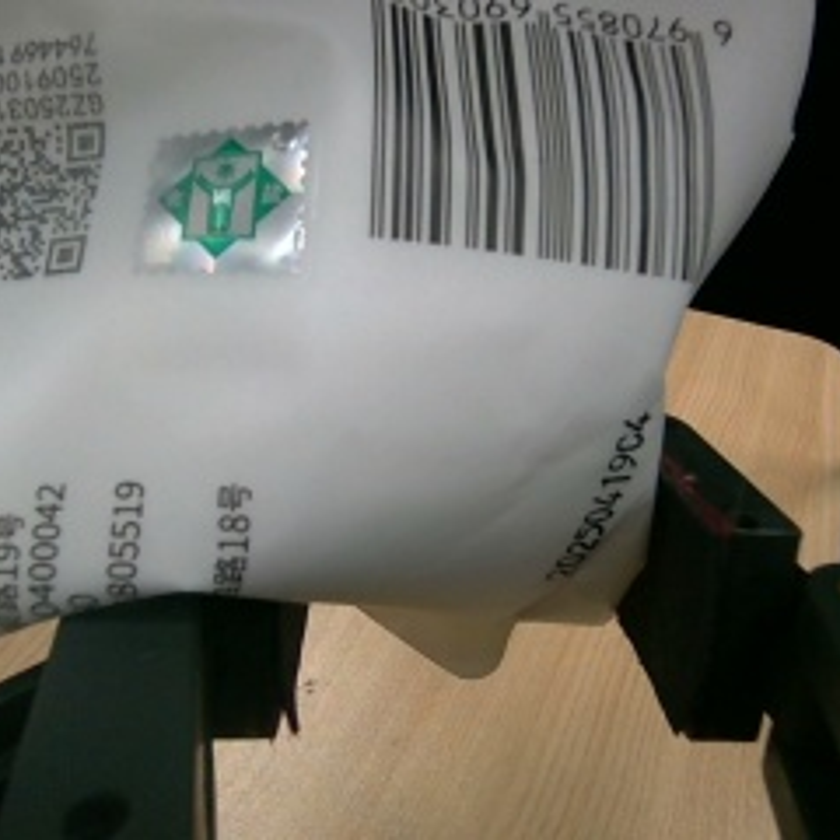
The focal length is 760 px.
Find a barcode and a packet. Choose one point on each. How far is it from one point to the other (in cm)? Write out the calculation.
Barcode: at (544, 117), depth ≈ 6.4 cm
Packet: at (183, 306), depth ≈ 6.2 cm
Difference across the image ≈ 3.4 cm
Depth difference = 6.4 - 6.2 = 0.2 cm
Total distance = √(difference across the image² + depth difference²) = √(3.4² + 0.2²) = 3.4 cm
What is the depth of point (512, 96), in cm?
6.4
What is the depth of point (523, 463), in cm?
6.5
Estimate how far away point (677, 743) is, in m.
0.188
